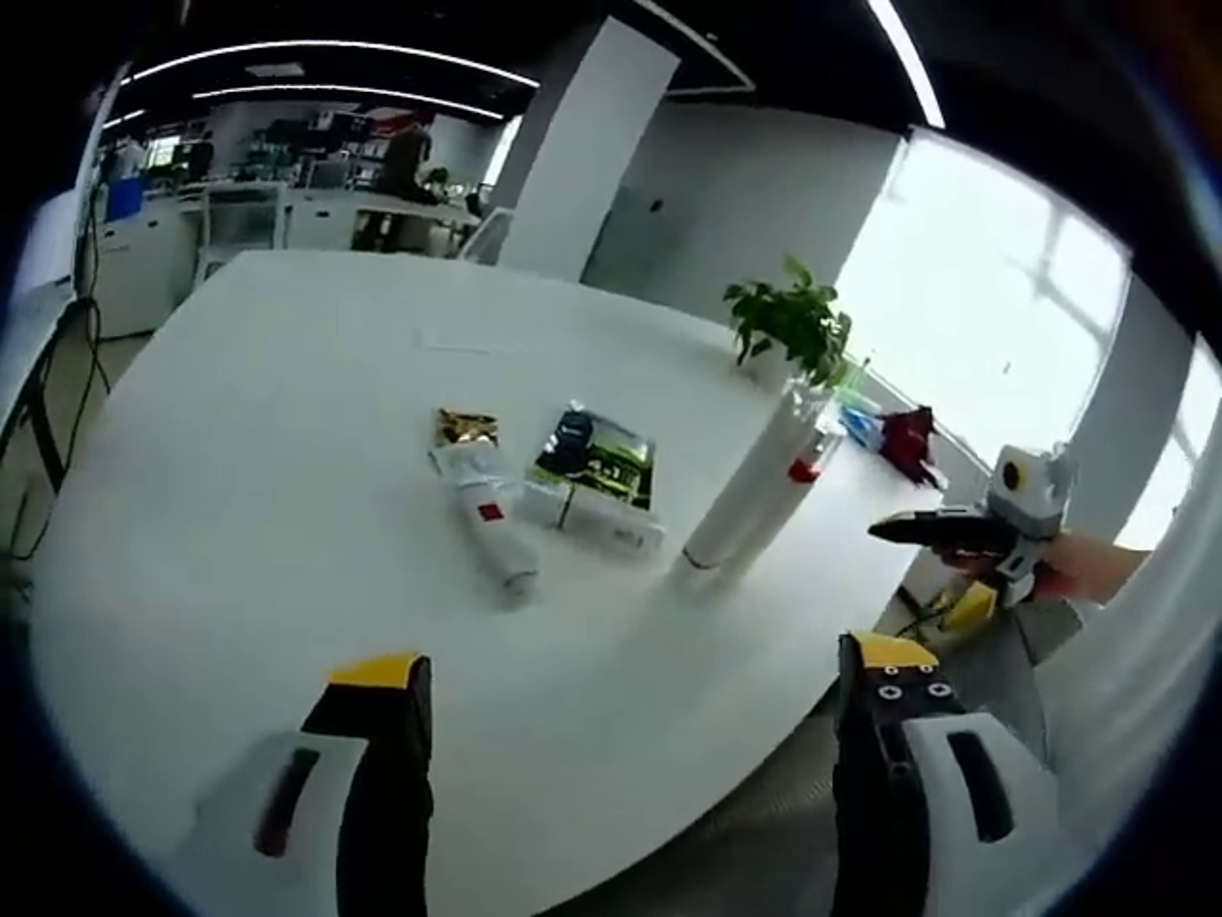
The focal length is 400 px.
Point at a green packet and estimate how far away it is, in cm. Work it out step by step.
Position in the image: (592, 449)
Edge pixels: (549, 439), (652, 468)
Span in the image = sqrt((652 - 549)^2 + (468 - 439)^2) = 107 px
Real span ≈ 11.8 cm
Depth = focal length * real span / span in the image = 400 * 11.8 / 107 = 44.1 cm
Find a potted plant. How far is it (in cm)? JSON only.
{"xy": [791, 335], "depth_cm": 93.0}
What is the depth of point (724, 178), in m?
2.594
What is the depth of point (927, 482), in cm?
105.6
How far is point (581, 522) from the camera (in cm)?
32.0
